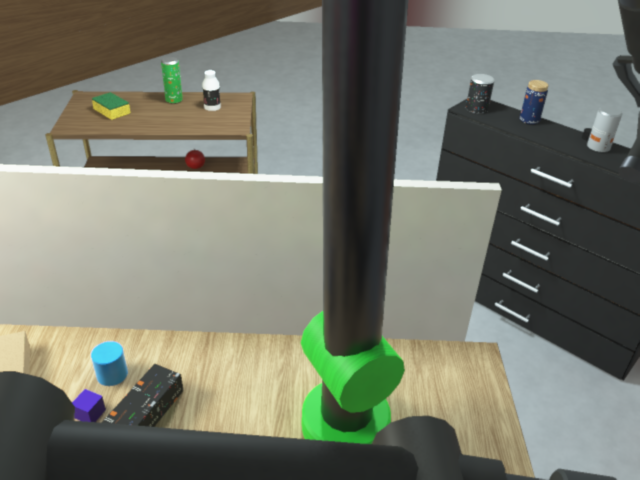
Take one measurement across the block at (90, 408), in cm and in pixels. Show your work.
True size ≈ 4.0 cm
Endpoints: (77, 397), (99, 416)
Apparent size = sqrt((99 - 77)^2 + (416 - 397)^2) = 29 px
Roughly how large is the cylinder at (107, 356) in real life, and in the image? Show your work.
True size ≈ 6.1 cm
Endpoints: (104, 342), (114, 384)
Apparent size = sqrt((114 - 104)^2 + (384 - 342)^2) = 43 px
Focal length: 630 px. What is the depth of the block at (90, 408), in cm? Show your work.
Distance from the camera = focal length * true size / apparent size = 630 * 4.0 / 29 = 86.9 cm
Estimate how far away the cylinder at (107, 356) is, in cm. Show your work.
Distance from the camera = focal length * true size / apparent size = 630 * 6.1 / 43 = 89.4 cm
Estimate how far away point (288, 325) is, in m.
1.241
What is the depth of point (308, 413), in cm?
83.5
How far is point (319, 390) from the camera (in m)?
0.866
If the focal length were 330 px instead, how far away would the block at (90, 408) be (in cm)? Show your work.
Distance from the camera = focal length * true size / apparent size = 330 * 4.0 / 29 = 45.5 cm
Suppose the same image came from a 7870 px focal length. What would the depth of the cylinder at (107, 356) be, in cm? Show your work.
Distance from the camera = focal length * true size / apparent size = 7870 * 6.1 / 43 = 1116.4 cm
